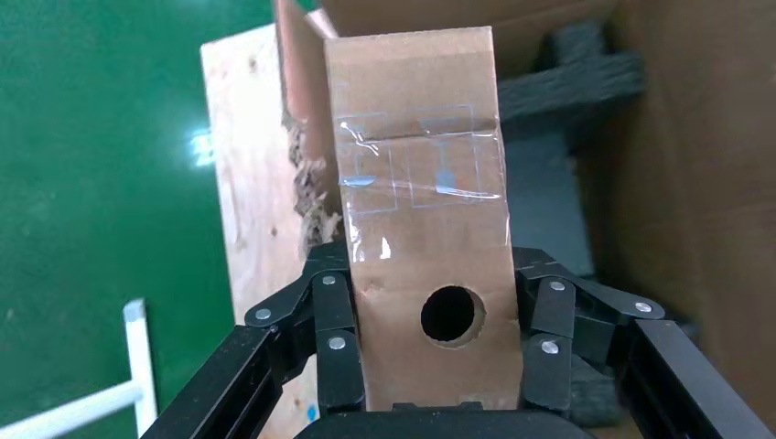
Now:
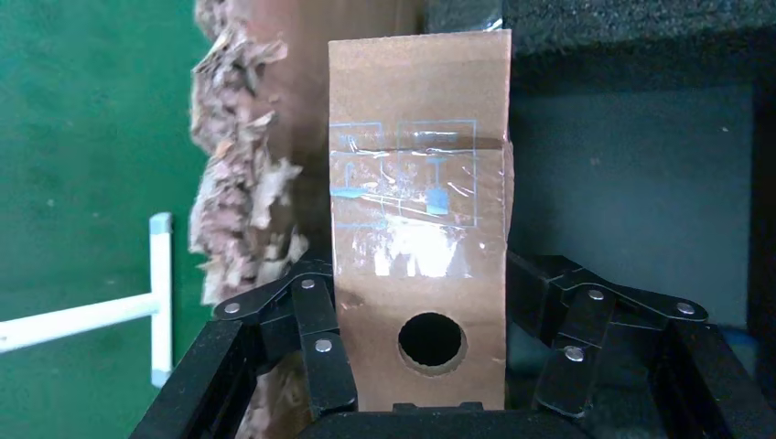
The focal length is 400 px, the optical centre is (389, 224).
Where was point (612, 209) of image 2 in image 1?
hidden
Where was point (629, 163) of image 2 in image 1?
hidden
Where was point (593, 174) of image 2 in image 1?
hidden
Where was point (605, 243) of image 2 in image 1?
hidden
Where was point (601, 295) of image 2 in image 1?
on the gripper
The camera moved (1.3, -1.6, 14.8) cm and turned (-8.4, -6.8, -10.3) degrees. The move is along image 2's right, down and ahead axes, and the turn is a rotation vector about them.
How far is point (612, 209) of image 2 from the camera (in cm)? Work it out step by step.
Same point in image 1: hidden, so can't triangulate
Depth ≈ 26.4 cm
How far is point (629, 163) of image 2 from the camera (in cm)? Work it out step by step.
Same point in image 1: hidden, so can't triangulate
Depth ≈ 25.7 cm
